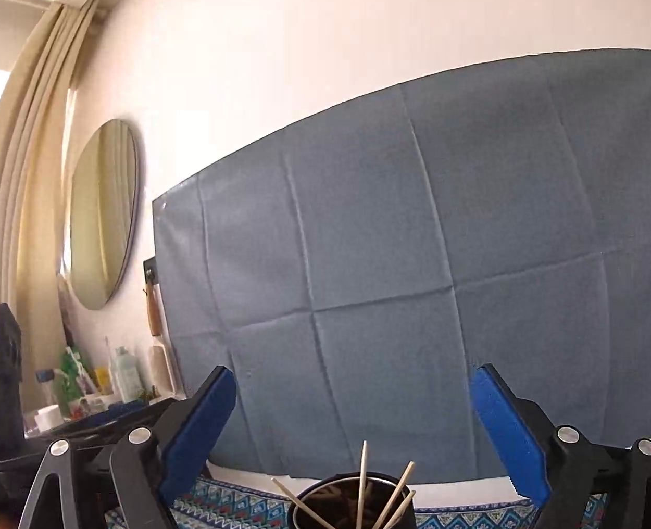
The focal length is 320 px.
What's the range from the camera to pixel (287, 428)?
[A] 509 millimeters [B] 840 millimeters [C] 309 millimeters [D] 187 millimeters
A
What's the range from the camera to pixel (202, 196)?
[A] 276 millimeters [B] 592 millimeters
B
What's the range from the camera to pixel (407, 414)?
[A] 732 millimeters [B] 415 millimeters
B
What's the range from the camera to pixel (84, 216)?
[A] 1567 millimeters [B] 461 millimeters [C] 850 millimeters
C
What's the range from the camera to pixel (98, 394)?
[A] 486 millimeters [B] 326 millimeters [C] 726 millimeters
C
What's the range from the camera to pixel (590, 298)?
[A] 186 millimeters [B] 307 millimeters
B
